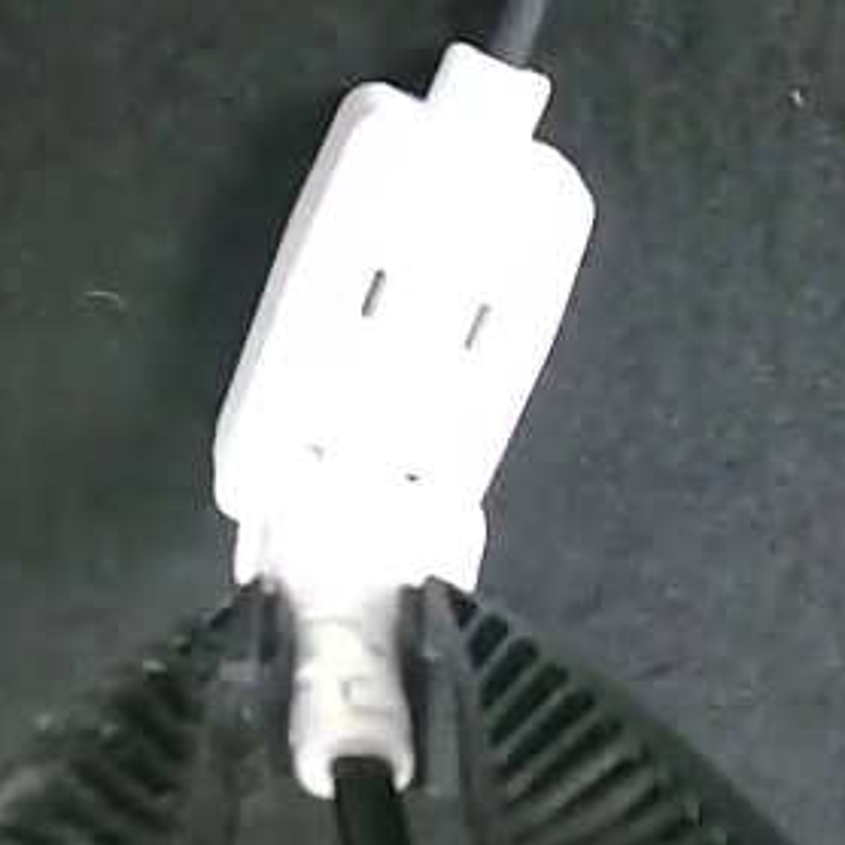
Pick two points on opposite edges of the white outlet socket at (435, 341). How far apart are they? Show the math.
Actual span ≈ 3.1 cm
Endpoints: (270, 282), (536, 377)
Span in the image = √((536 - 270)² + (377 - 282)²) = 282 px
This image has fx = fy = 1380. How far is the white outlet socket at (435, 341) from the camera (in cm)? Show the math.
Depth = focal length · actual span / span in the image = 1380 · 3.1 / 282 = 15.2 cm
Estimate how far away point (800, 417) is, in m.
0.18
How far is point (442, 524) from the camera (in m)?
0.15
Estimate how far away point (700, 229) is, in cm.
16.5
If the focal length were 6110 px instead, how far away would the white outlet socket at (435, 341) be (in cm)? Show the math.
Depth = focal length · actual span / span in the image = 6110 · 3.1 / 282 = 67.2 cm
